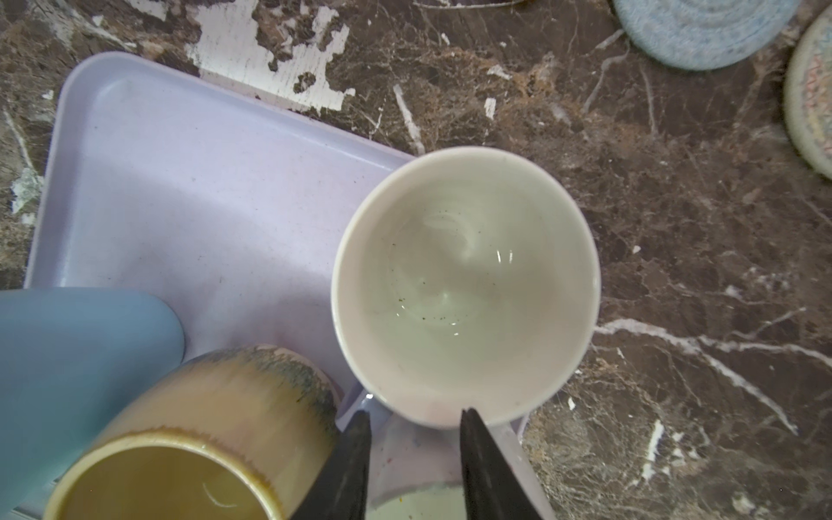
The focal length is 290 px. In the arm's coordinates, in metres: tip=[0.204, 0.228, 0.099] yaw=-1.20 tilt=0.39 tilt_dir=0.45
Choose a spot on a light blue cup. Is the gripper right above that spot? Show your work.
Light blue cup: at (91, 345)
Spot straight below the gripper: (414, 333)
Error right in the picture ≈ -0.143 m
Error up in the picture ≈ 0.012 m (measured in the arm's xy plane; from this camera angle, the point appears below the landing spot)
Picture right, in the arm's axes = (cos(yaw), sin(yaw)) = (cos(-1.20), sin(-1.20)) = (0.362, -0.932)
Picture up, in the arm's axes = (-sin(yaw), cos(yaw)) = (0.932, 0.362)
Move = error right × picture right + error up × picture up = -0.143 × (0.362, -0.932) + 0.012 × (0.932, 0.362) = (-0.041, 0.138) m
Goal = tip + move = (0.204, 0.228) + (-0.041, 0.138) = (0.163, 0.366) m
Distance to move = √((-0.041)² + 0.138²) = 0.144 m
Lined up (within 0.02 m)? 0.144 ≥ 0.02, so no
